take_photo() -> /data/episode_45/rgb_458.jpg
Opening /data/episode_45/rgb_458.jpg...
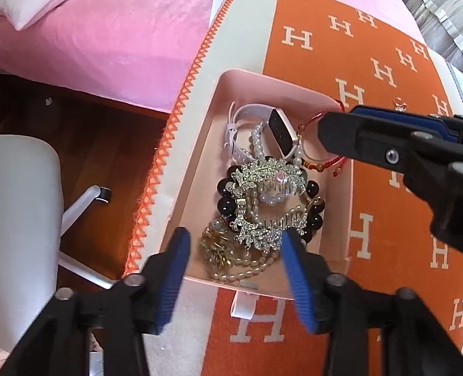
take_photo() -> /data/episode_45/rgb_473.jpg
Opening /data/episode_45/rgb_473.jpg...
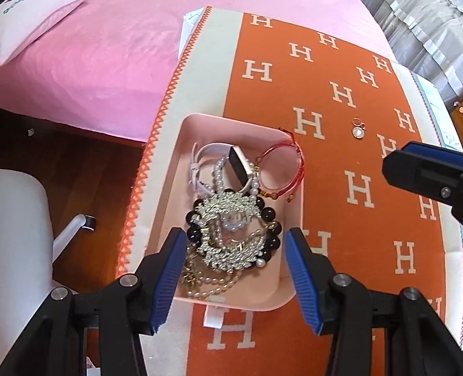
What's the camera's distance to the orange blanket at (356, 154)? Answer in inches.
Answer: 12.7 inches.
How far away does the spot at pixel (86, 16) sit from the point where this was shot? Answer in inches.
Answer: 21.8 inches.
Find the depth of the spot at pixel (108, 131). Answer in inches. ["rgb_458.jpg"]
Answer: 37.1 inches.
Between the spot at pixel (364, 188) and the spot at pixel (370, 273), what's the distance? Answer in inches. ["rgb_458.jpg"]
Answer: 3.6 inches.
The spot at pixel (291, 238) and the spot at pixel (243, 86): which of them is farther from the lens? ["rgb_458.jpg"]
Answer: The spot at pixel (243, 86).
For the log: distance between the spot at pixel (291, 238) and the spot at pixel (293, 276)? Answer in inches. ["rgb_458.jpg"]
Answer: 0.8 inches.
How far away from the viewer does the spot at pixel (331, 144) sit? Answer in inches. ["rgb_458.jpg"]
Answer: 4.0 inches.
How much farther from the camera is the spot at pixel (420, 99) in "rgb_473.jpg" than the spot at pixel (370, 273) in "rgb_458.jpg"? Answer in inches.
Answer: 8.6 inches.
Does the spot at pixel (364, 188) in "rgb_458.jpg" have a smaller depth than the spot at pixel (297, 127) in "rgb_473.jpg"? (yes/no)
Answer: Yes.
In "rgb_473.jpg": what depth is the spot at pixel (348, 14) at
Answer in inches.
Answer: 32.3 inches.
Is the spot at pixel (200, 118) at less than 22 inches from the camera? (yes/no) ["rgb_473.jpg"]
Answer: Yes.
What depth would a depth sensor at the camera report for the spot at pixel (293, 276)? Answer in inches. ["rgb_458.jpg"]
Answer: 3.9 inches.
